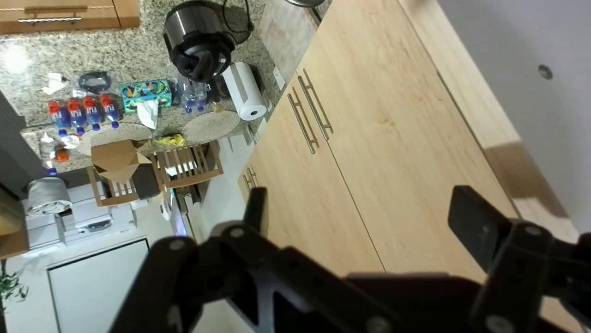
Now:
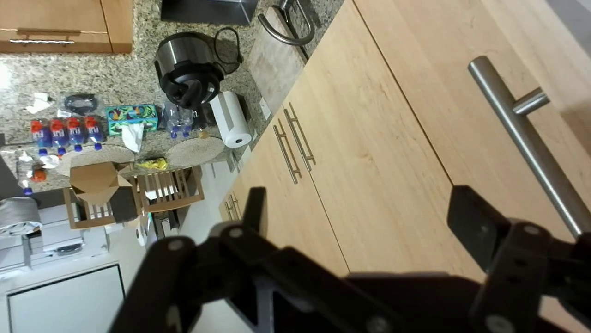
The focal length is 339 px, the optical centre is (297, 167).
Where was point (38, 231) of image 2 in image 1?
[69, 210]
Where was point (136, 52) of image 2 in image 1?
[144, 25]
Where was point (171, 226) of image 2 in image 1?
[194, 201]
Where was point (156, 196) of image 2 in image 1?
[176, 172]
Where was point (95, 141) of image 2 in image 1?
[112, 120]
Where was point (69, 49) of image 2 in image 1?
[78, 26]
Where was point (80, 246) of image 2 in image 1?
[109, 222]
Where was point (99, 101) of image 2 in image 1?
[112, 78]
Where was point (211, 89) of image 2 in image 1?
[222, 59]
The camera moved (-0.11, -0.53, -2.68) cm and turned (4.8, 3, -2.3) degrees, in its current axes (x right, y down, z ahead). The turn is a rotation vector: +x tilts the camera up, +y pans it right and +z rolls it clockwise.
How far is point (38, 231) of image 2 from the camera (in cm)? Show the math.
In image 1: (69, 210)
Lens distortion: small
Without the rotation = (69, 210) rotated by (-4.8, -3, 2.3) degrees = (37, 231)
Disparity in x = 37 - 38 = -1 px, too small to triangulate
Estimated depth: about 412.3 cm
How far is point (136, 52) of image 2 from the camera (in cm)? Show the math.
In image 1: (144, 25)
Lens distortion: small
Without the rotation = (144, 25) rotated by (-4.8, -3, 2.3) degrees = (133, 48)
Disparity in y = 48 - 52 = -4 px, too small to triangulate
Estimated depth: about 140.3 cm
